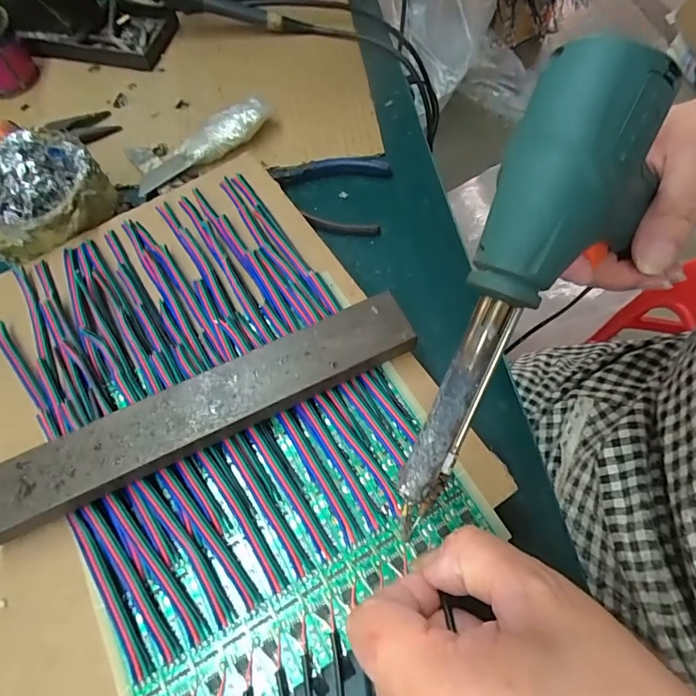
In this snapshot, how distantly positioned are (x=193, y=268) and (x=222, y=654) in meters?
0.19

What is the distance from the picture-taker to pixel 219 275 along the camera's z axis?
0.841ft

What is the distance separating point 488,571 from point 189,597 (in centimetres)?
12.3

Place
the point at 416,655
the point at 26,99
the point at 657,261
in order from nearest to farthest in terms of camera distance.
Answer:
the point at 416,655, the point at 657,261, the point at 26,99

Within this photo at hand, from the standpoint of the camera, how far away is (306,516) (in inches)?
8.00

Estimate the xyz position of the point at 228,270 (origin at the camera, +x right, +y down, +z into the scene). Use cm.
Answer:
(-6.7, -4.4, 25.6)

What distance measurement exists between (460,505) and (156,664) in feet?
0.46

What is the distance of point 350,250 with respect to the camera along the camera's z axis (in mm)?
317

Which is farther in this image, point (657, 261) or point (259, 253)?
point (259, 253)

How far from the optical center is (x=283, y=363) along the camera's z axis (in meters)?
0.21

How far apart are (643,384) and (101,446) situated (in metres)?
0.34

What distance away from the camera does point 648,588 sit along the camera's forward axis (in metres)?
0.23

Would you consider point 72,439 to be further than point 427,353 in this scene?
No

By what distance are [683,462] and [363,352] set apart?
0.15 m

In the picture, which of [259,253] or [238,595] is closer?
[238,595]

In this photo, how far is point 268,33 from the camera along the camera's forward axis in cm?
42.3

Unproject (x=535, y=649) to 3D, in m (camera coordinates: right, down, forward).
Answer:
(0.053, 0.085, 0.129)

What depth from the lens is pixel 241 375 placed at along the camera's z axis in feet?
0.69

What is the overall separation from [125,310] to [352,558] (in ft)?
0.57

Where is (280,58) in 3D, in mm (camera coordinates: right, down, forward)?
(-65, -279, 438)

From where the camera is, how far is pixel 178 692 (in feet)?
0.58

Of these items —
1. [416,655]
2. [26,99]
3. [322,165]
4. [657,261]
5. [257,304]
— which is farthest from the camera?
[26,99]

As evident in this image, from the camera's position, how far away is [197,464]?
212 mm
